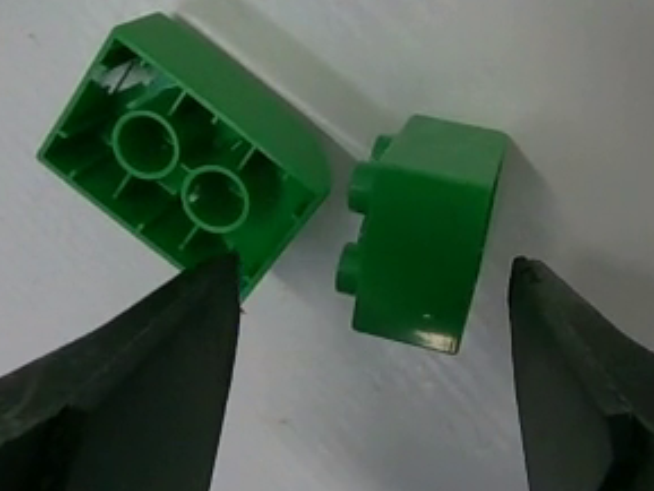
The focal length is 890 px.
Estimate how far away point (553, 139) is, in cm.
16.7
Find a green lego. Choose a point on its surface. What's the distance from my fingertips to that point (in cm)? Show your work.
Where the fingertips would meet: pixel (369, 277), depth ≈ 14.9 cm
Green lego: pixel (170, 136), depth ≈ 16.6 cm
Ahead = object depth − fingertip depth = 16.6 − 14.9 = 1.7 cm
Right of the fingertips ≈ -3.8 cm
Down from the fingertips ≈ -2.4 cm
Total distance = √(ahead² + right² + down²) = √(1.7² + (-3.8)² + (-2.4)²) = 4.8 cm
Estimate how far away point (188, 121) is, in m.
0.160
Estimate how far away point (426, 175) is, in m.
0.144
